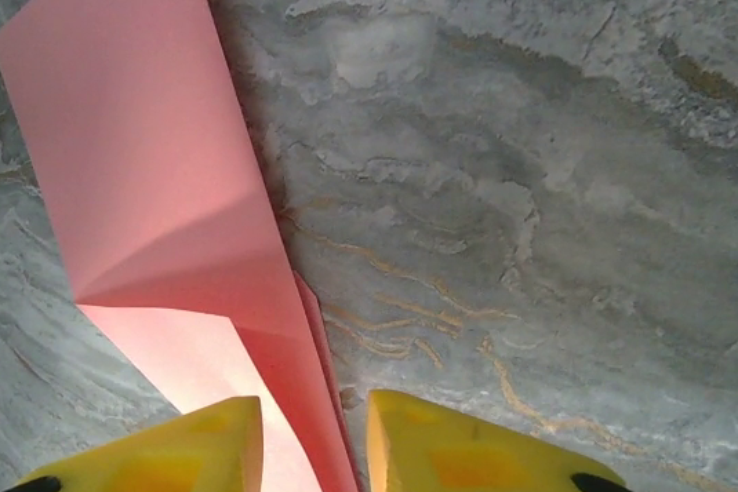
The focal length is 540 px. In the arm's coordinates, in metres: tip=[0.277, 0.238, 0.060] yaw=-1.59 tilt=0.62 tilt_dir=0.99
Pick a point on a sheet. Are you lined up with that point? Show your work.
Sheet: at (144, 131)
Where the gripper would land if it went straight down: (409, 339)
Offset right in the image ≈ -0.081 m
Offset up in the image ≈ 0.052 m
Image right, in the arm's axes = (cos(yaw), sin(yaw)) = (cos(-1.59), sin(-1.59)) = (-0.019, -1.000)
Image up, in the arm's axes = (-sin(yaw), cos(yaw)) = (1.000, -0.019)
Move = offset right × image right + offset up × image up = -0.081 × (-0.019, -1.000) + 0.052 × (1.000, -0.019) = (0.054, 0.080) m
Goal = tip + move = (0.277, 0.238) + (0.054, 0.080) = (0.331, 0.318) m
Length of the move = √(0.054² + 0.080²) = 0.097 m
Lined up (within 0.02 m)? 0.097 ≥ 0.02, so no
